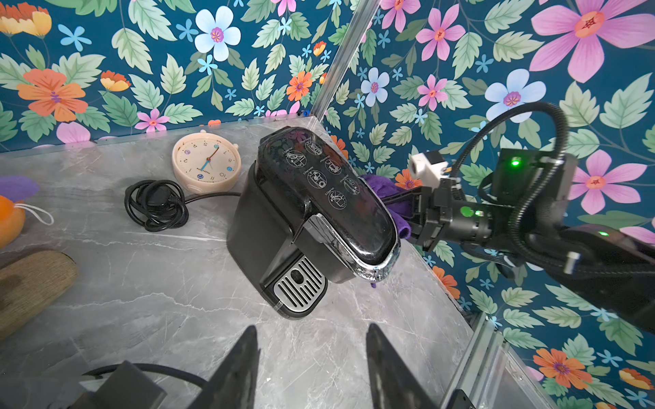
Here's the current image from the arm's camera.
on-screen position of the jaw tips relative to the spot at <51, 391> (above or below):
above
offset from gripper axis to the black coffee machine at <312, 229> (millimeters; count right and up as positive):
(-5, -44)
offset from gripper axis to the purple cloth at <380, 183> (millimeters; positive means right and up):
(99, -43)
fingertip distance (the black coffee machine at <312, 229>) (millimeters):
153
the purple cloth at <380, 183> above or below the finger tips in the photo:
above
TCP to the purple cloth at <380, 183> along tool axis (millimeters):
267
